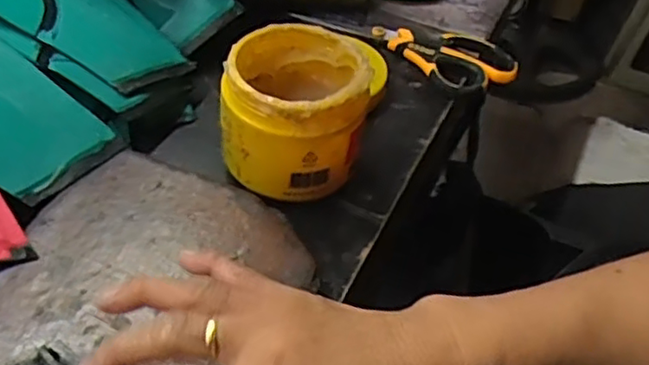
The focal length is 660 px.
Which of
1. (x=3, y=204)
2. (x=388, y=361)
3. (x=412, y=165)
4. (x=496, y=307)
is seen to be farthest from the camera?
(x=412, y=165)

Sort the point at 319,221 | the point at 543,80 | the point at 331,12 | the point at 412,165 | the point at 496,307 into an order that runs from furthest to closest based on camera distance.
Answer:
the point at 543,80, the point at 331,12, the point at 412,165, the point at 319,221, the point at 496,307

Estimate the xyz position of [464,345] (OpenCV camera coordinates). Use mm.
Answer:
(62, 73, 297)

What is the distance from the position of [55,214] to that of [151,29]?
0.177 m

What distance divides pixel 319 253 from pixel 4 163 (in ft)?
0.653

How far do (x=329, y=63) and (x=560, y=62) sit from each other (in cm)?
156.7

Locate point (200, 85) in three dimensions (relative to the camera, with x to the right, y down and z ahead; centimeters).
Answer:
(-9.6, -7.6, 51.7)

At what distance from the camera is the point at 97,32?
0.476m

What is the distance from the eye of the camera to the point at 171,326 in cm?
28.3

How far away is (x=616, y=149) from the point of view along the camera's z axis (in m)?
0.870

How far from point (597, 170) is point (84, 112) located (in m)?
0.656

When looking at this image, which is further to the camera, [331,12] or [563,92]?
[563,92]

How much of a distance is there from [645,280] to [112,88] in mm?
349

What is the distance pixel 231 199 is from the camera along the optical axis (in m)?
0.425

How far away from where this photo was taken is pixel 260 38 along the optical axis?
0.447 m

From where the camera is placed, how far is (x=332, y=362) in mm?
275

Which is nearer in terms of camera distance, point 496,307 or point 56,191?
point 496,307

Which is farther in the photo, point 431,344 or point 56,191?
point 56,191

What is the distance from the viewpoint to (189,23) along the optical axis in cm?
53.1

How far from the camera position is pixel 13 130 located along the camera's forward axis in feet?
1.343

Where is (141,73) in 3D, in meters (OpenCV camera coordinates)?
(-0.131, -0.078, 0.475)

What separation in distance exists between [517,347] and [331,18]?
15.10 inches

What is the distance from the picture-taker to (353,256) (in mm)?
420
